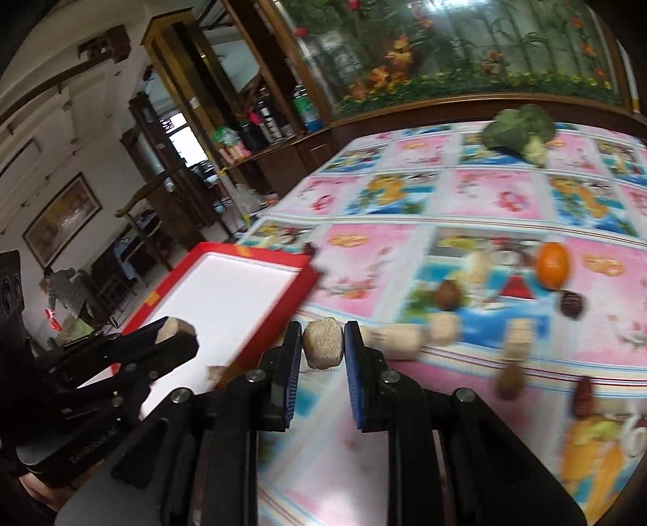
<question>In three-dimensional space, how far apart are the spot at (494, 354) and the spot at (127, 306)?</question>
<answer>4.08 m.</answer>
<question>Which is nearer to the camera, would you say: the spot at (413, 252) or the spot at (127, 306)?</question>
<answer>The spot at (413, 252).</answer>
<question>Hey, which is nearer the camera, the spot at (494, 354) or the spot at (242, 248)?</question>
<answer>The spot at (494, 354).</answer>
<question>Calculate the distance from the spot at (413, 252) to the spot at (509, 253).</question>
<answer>0.10 m.</answer>
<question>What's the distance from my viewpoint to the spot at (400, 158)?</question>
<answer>0.43 m.</answer>
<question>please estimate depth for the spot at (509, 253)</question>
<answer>0.18 m.</answer>
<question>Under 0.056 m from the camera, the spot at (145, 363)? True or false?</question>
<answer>False.</answer>
